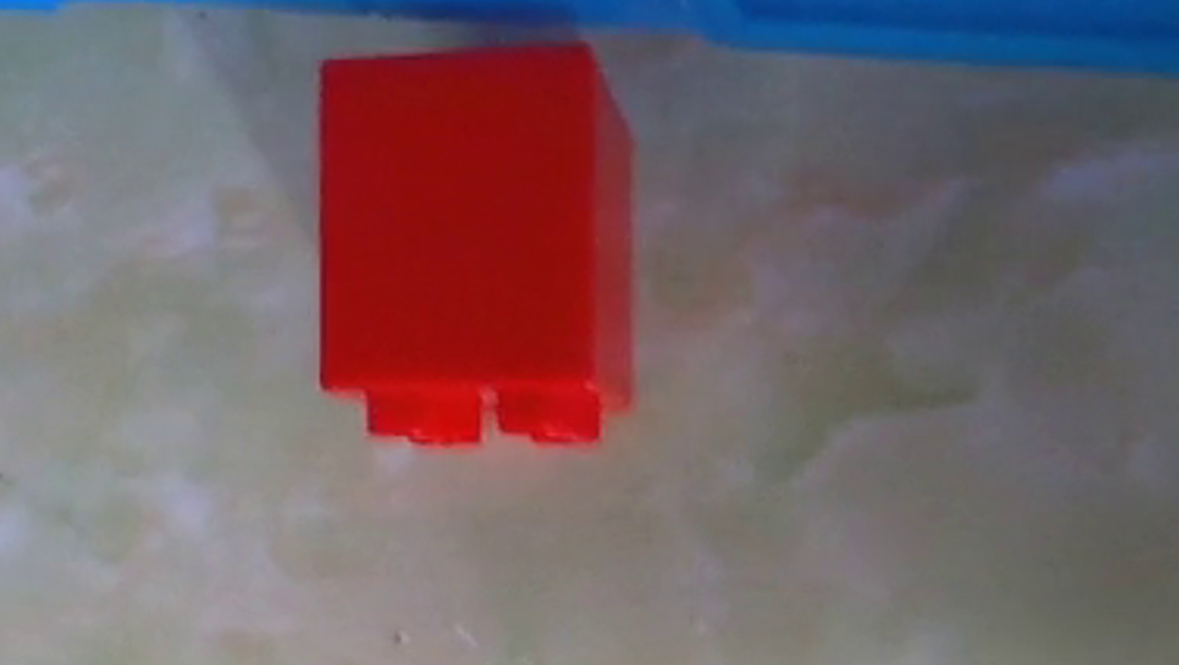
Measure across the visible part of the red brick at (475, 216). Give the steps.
Actual size ≈ 4.5 cm
Edge pixels: (475, 48), (475, 443)
Apparent size = 443 − 48 = 395 px
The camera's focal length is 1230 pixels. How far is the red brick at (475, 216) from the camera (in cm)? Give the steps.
Distance from the camera = focal length × actual size ÷ apparent size = 1230 × 4.5 ÷ 395 = 14.0 cm
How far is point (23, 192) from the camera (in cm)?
17.7
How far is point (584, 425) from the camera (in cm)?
14.1
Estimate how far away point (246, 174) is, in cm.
17.3
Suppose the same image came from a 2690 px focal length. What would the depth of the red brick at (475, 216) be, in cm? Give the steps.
Distance from the camera = focal length × actual size ÷ apparent size = 2690 × 4.5 ÷ 395 = 30.6 cm
